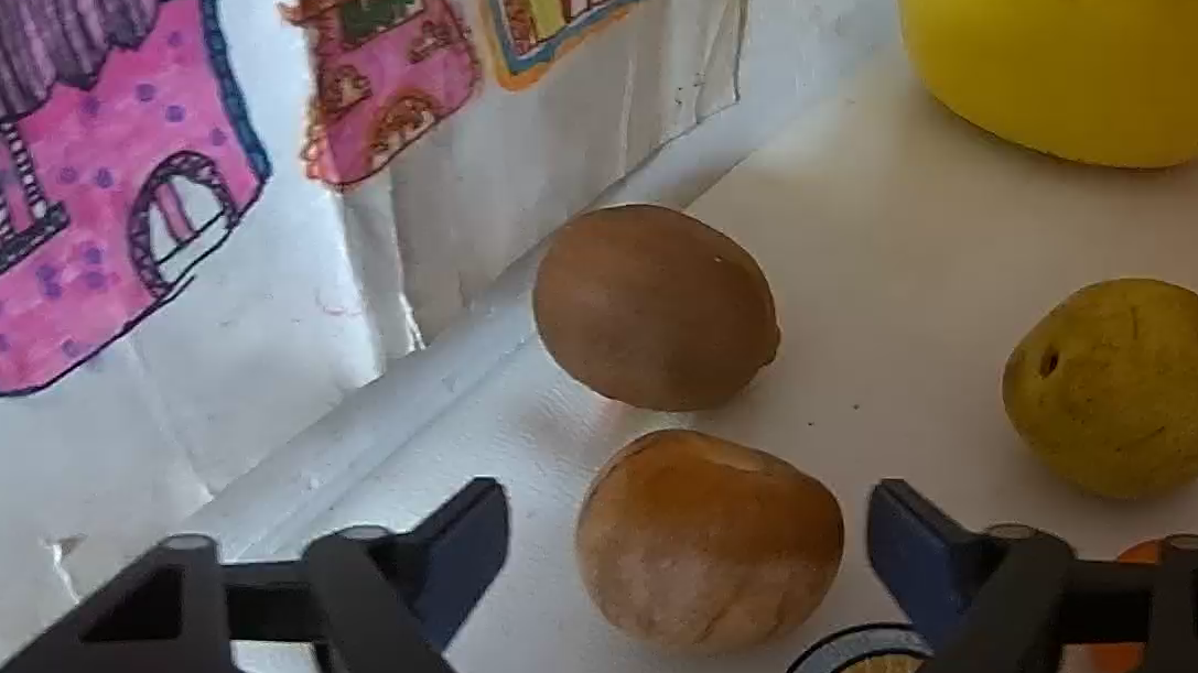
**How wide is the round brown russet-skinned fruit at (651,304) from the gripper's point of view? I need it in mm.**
63mm

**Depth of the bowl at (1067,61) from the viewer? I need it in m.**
About 0.268m.

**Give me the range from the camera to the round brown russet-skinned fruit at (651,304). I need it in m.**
The depth is 0.194m.

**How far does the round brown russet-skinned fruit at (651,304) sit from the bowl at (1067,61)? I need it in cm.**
Around 18.7cm, point to point.

